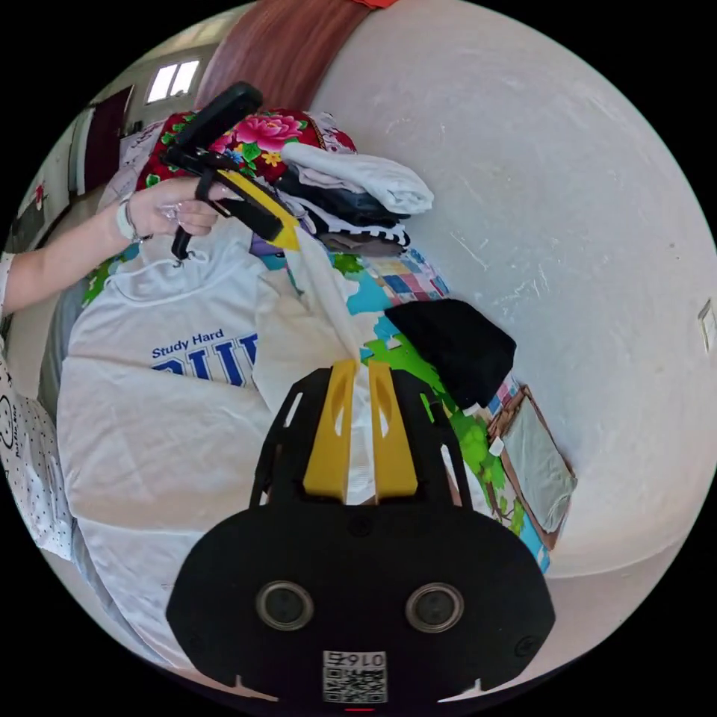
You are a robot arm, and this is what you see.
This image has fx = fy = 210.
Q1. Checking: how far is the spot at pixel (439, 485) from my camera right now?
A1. ~58 mm

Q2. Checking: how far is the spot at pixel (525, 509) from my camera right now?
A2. ~335 mm

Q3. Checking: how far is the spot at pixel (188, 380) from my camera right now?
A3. ~224 mm

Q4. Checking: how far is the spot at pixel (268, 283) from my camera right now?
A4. ~324 mm

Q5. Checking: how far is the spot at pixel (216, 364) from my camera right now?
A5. ~255 mm

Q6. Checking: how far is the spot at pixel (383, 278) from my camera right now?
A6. ~543 mm

